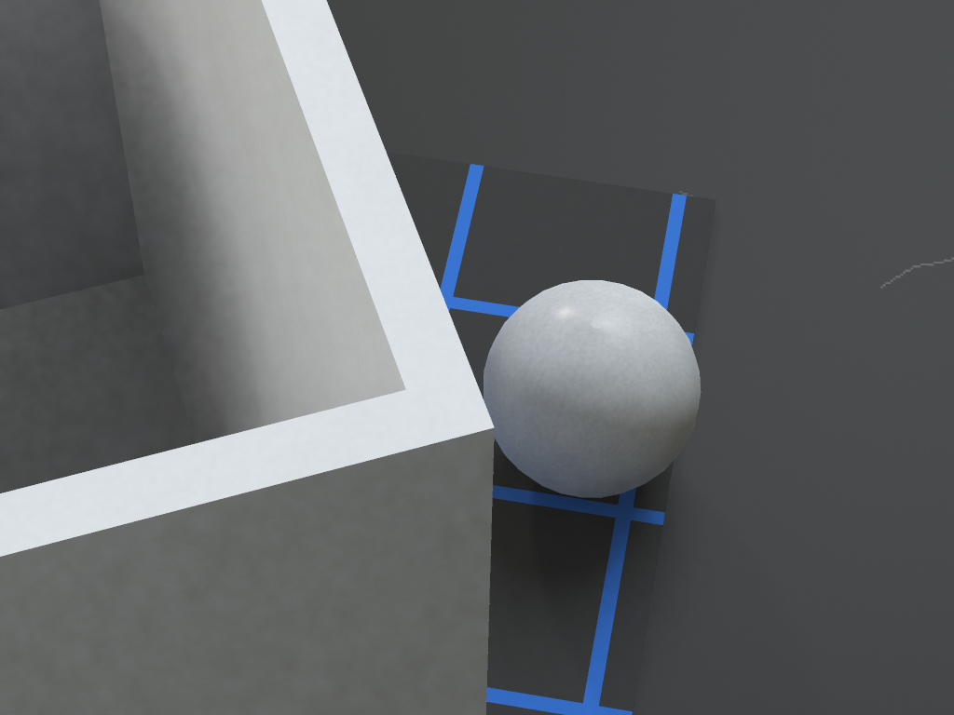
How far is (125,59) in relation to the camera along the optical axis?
1.306ft

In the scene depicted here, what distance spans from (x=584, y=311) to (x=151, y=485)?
0.792 feet

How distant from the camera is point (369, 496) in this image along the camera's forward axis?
20.3cm

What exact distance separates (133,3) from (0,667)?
17.1 centimetres

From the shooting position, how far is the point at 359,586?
214 millimetres

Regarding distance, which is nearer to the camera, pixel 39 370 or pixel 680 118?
pixel 39 370

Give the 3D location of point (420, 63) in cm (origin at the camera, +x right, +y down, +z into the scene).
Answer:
(-1.2, -6.3, 52.4)

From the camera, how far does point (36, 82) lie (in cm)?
43.2

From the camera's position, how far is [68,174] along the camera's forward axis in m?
0.45

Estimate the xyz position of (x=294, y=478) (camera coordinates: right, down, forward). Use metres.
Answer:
(-0.015, 0.010, 0.198)

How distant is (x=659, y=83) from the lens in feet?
1.71

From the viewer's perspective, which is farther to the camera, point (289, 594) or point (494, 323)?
point (494, 323)

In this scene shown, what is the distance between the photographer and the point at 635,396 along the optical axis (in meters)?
0.43

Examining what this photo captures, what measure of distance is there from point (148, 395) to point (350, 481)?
0.27 m

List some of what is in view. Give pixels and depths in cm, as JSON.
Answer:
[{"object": "ball", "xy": [592, 388], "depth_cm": 42.8}]

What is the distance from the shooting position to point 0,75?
0.43m

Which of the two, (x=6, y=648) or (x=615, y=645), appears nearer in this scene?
(x=6, y=648)

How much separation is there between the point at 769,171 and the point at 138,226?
132 millimetres
